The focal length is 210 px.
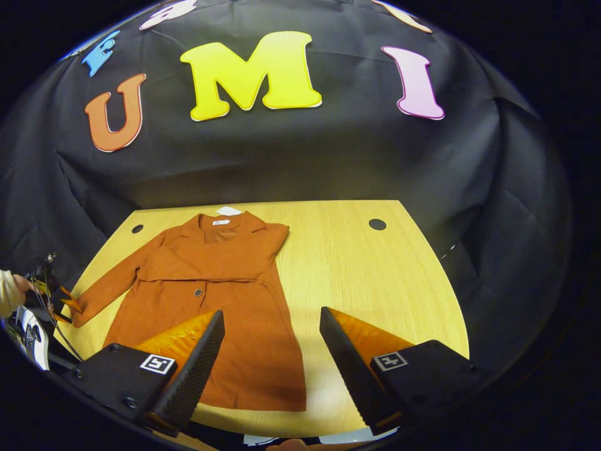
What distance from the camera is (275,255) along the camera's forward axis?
1.627ft

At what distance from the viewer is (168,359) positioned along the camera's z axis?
0.06m

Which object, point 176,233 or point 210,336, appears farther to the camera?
point 176,233

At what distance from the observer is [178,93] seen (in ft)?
1.22

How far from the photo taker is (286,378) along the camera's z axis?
0.789 ft

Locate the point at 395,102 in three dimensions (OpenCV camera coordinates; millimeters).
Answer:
(285, -388, 422)

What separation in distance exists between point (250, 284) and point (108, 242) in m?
0.66

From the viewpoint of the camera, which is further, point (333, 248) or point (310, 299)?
point (333, 248)

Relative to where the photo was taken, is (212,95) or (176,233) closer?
(212,95)

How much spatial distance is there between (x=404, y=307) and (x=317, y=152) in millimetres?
501

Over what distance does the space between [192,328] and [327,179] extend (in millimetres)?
600

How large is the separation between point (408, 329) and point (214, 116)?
73.8cm

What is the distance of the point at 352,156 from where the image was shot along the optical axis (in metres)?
0.56

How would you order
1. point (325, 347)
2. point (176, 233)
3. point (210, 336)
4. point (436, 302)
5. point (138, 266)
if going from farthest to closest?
point (176, 233) > point (138, 266) > point (436, 302) > point (325, 347) > point (210, 336)

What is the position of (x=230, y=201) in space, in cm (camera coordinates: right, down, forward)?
(-24.9, -9.9, 68.3)

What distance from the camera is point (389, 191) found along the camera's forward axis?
66.4cm

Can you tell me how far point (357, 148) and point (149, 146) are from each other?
648 millimetres

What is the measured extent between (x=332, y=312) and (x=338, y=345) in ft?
0.11

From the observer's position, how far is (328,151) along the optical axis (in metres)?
0.55

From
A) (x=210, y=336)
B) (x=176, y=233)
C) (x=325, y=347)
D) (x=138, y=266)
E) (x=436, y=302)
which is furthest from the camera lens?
(x=176, y=233)

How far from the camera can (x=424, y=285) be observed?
1.308 feet

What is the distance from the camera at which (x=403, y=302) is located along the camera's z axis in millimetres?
370

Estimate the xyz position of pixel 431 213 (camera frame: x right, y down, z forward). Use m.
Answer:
(0.554, -0.058, 0.724)
